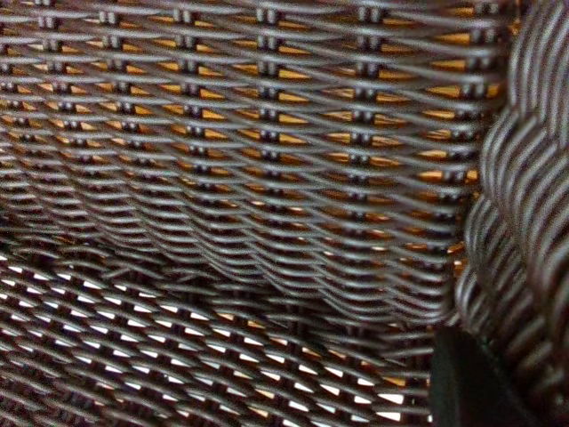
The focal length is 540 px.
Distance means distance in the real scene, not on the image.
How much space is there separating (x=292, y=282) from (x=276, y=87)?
7.6 centimetres

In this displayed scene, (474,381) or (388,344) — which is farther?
(388,344)

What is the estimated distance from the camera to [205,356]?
213mm

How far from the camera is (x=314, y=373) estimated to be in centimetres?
20.2

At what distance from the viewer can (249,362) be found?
8.19 inches

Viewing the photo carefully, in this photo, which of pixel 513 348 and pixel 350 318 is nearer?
pixel 513 348

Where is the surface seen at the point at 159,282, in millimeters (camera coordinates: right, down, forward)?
(-50, 27, 228)

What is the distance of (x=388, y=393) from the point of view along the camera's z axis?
194 mm

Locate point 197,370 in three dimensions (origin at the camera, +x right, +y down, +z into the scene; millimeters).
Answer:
(-32, 59, 212)

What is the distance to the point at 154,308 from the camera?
22.6 centimetres

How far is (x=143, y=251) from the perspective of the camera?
23.2 cm

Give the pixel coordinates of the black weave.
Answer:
(250, 223)

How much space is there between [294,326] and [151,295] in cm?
6.3

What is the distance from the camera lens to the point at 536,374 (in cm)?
11.5

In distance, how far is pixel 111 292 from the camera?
0.233 metres

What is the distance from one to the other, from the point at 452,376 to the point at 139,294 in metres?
0.156

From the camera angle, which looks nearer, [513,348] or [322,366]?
[513,348]

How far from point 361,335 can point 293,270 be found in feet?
0.114
